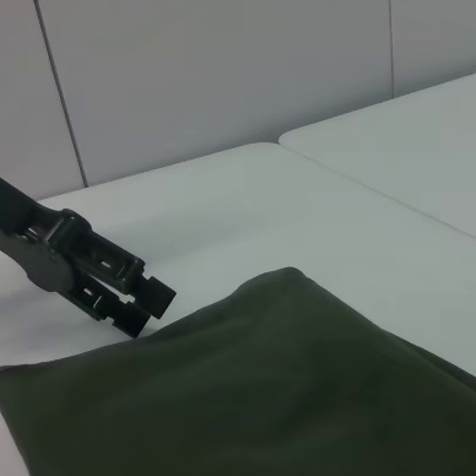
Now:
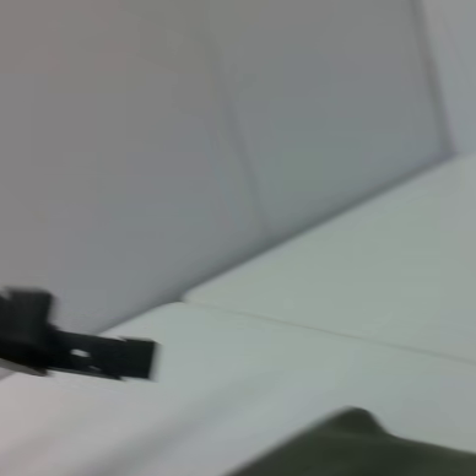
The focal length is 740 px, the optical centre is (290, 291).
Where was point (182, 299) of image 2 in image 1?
[277, 141]
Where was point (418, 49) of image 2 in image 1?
out of view
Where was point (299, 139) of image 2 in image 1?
out of view
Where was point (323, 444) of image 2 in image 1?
[419, 377]
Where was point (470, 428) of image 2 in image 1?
out of view
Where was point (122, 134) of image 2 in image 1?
out of view
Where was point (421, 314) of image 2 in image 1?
out of view
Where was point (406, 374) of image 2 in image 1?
out of view
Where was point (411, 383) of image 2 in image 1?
out of view
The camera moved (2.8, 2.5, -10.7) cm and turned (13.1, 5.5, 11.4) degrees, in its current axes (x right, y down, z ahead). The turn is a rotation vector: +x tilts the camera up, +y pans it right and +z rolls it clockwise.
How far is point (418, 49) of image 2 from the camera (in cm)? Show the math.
In image 1: out of view, so can't triangulate
Depth by eye ≈ 116.1 cm
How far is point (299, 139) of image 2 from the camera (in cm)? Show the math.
In image 1: out of view, so can't triangulate
Depth by eye ≈ 105.4 cm
